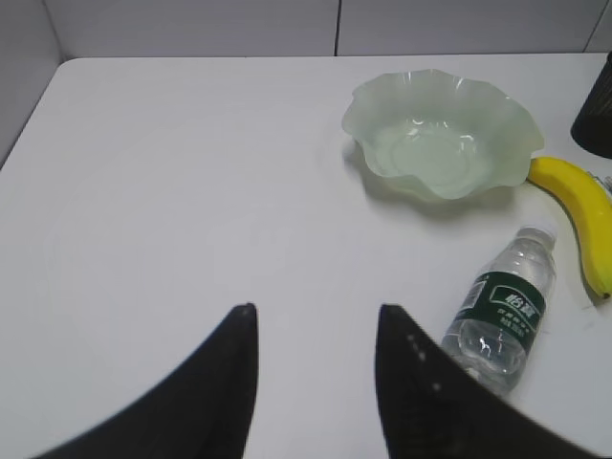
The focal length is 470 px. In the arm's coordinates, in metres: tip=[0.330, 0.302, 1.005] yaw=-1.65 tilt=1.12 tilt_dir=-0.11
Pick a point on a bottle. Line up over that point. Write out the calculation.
Bottle: pixel (502, 310)
Going straight down, the gripper lands: below the picture
Gap right in the picture ≈ 0.149 m
Gap up in the picture ≈ 0.126 m
Picture right, in the arm's axes = (cos(yaw), sin(yaw)) = (cos(-1.65), sin(-1.65)) = (-0.079, -0.997)
Picture up, in the arm's axes = (-sin(yaw), cos(yaw)) = (0.997, -0.079)
Move = gap right × picture right + gap up × picture up = 0.149 × (-0.079, -0.997) + 0.126 × (0.997, -0.079) = (0.114, -0.159) m
New position = tip + move = (0.330, 0.302) + (0.114, -0.159) = (0.444, 0.143) m
Length of the move = √(0.114² + (-0.159)²) = 0.196 m
Lined up before the move (within 0.02 m)? 0.196 ≥ 0.02, so no
